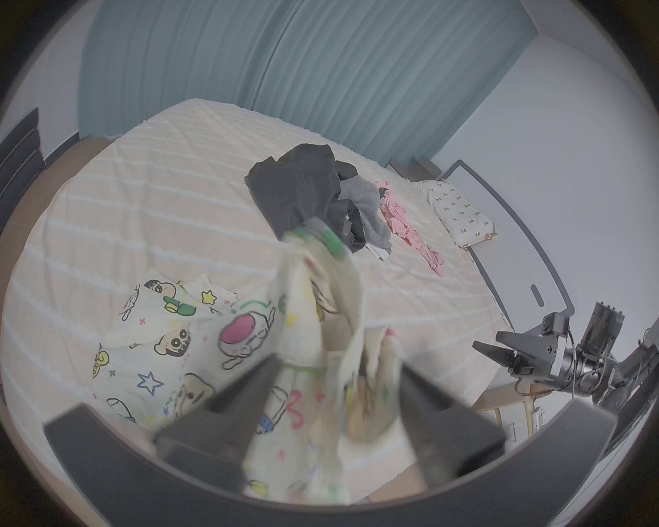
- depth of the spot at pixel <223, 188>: 35.3 cm
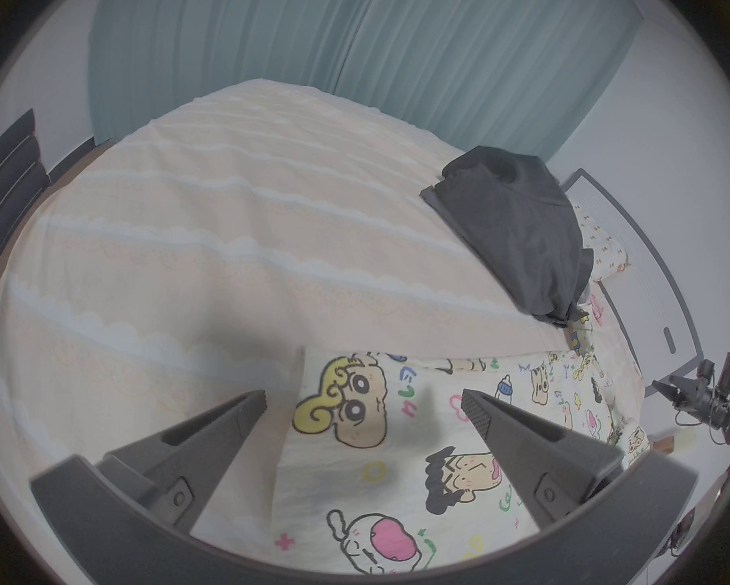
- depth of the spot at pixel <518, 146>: 114.5 cm
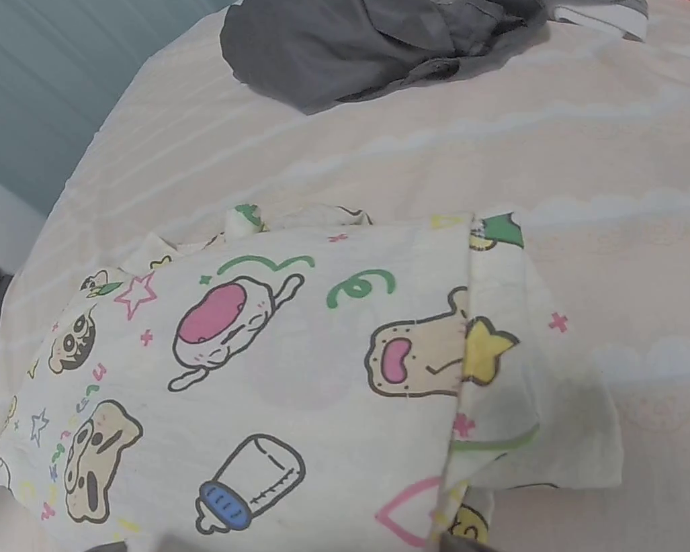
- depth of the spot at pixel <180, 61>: 68.3 cm
